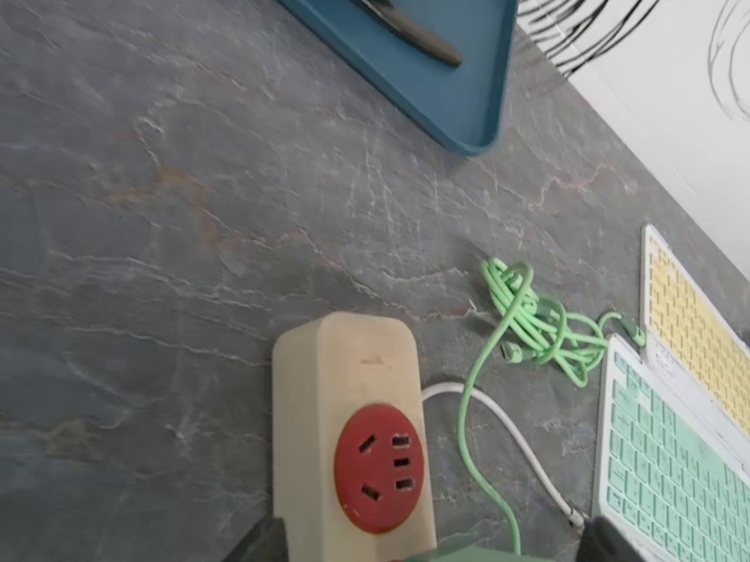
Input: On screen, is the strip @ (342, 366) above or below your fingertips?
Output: above
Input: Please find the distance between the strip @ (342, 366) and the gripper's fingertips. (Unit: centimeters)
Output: 7.0
